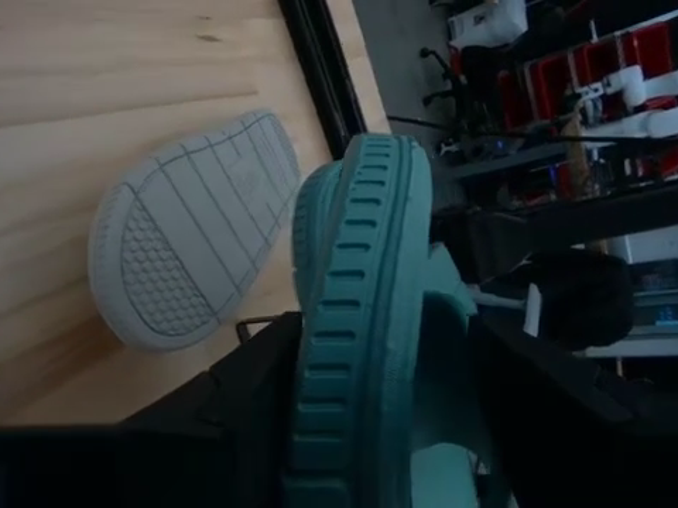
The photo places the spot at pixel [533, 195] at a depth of 3.0 m.
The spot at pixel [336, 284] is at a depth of 0.1 m.
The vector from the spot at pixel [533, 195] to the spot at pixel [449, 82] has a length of 1.3 m.
